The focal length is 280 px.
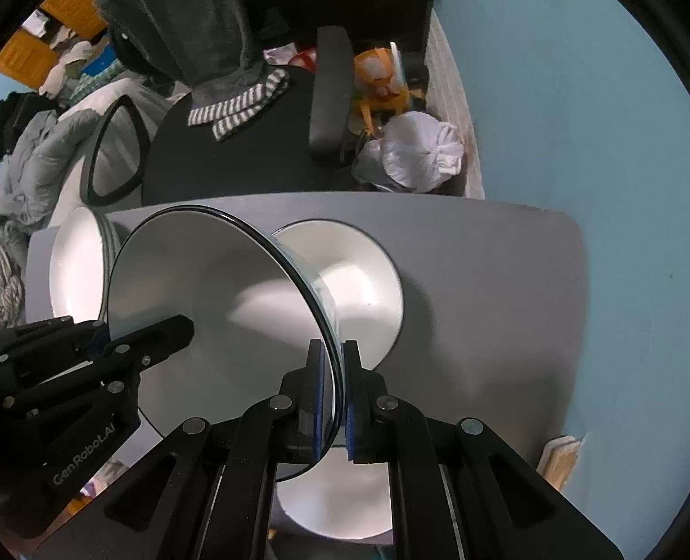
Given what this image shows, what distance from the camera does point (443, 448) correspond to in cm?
6.3

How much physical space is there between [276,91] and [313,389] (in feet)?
1.779

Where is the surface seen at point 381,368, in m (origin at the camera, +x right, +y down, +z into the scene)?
(0.029, 0.069, 0.208)

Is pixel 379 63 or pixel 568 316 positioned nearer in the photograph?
pixel 568 316

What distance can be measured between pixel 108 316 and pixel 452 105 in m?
0.747

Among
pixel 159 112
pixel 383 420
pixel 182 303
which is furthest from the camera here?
pixel 159 112

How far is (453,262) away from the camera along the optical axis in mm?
203

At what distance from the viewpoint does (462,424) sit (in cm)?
6.6

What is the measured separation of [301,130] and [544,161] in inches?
15.38

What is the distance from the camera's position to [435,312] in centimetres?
20.4

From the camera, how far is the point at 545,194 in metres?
0.253

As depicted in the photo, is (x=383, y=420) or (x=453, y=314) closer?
(x=383, y=420)

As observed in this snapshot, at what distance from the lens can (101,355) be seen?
0.247ft

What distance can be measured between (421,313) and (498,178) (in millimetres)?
333

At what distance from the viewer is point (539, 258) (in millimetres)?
193

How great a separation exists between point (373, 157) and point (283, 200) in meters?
0.454

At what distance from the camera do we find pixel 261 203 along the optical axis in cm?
22.3

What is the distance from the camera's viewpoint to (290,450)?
0.062 metres

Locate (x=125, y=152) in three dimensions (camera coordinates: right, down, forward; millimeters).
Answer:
(-780, -462, 679)

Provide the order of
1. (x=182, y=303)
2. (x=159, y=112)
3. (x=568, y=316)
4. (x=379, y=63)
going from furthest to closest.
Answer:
(x=159, y=112), (x=379, y=63), (x=568, y=316), (x=182, y=303)

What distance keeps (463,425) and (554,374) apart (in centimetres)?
20.4

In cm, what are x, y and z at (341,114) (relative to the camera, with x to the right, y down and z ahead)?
(-0.2, -19.0, 27.6)

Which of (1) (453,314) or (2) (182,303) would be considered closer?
(2) (182,303)
